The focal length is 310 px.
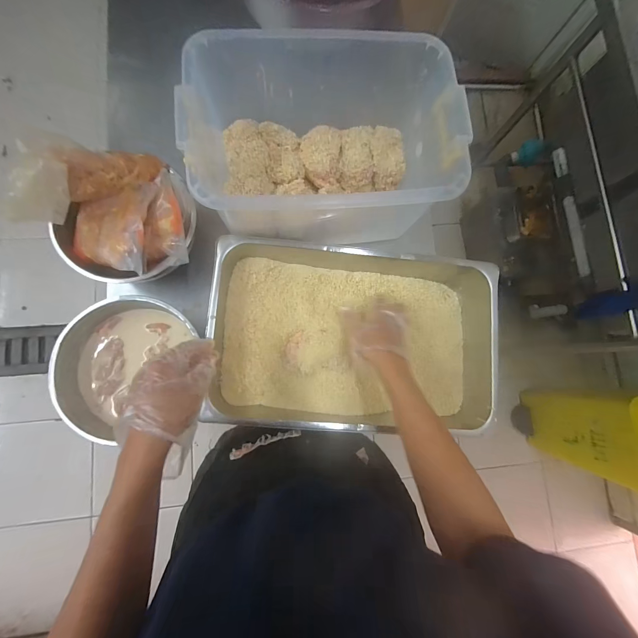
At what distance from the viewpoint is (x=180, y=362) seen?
384mm

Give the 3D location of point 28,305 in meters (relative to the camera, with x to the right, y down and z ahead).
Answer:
(-1.336, -0.064, 1.417)

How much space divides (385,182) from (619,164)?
2.234 ft

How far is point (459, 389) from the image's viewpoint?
635 mm

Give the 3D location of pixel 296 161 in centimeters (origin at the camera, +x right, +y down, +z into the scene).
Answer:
(-4.3, -30.4, 59.5)

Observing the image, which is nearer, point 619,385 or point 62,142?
point 62,142

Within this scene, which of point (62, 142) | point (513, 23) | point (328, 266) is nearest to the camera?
point (62, 142)

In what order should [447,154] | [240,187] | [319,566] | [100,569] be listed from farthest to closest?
[240,187] > [447,154] > [319,566] > [100,569]

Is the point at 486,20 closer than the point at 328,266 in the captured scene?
No

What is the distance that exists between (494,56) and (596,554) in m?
2.565

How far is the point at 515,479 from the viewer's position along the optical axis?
1.511 metres

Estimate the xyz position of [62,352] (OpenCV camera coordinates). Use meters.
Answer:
(-0.417, 0.054, 0.501)

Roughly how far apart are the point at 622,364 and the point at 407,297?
1398 millimetres

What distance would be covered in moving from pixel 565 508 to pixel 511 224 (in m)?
1.394

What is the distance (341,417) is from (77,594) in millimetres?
405

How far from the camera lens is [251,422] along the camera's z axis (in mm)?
519

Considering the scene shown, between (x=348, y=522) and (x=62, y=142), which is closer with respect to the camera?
(x=348, y=522)

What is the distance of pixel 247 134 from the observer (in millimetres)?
597

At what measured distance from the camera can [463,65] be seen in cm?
177.0

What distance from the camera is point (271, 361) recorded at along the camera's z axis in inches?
23.72

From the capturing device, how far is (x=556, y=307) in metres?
1.401

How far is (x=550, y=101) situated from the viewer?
150.1cm

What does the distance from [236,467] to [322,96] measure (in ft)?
2.152
